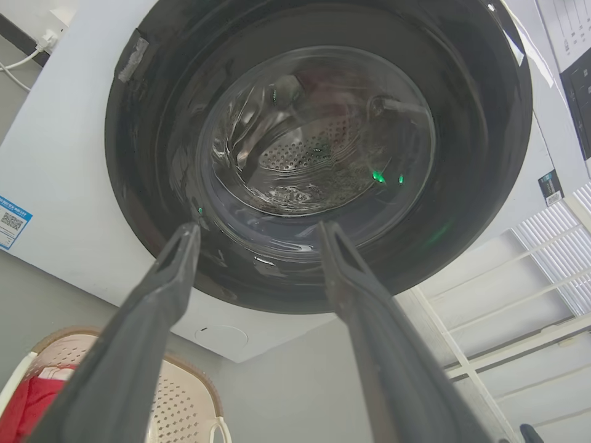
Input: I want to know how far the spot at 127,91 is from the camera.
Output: approximately 29.2 cm
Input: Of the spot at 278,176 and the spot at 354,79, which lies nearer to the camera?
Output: the spot at 354,79
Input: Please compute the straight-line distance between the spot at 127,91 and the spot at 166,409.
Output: approximately 52.4 cm
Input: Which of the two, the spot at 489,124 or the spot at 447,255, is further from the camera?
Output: the spot at 447,255
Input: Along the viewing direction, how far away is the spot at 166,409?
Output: approximately 51.8 cm
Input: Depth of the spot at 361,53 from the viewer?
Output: approximately 32.7 cm
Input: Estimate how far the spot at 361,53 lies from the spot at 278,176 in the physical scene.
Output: approximately 21.5 cm
